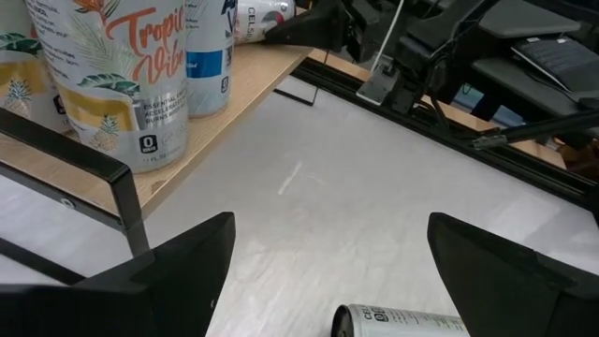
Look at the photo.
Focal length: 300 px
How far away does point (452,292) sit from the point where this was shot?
Approximately 9.1 centimetres

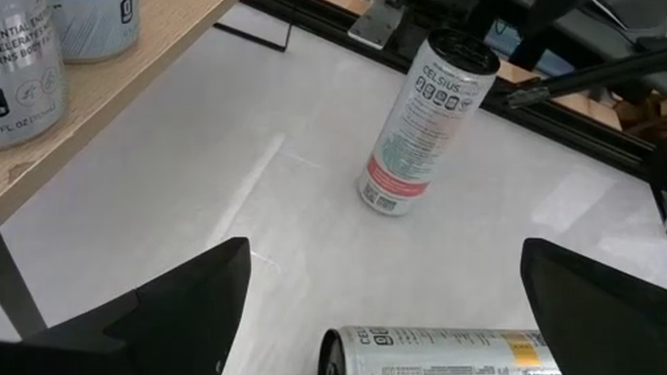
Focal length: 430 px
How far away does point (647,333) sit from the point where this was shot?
Approximately 6.5 centimetres

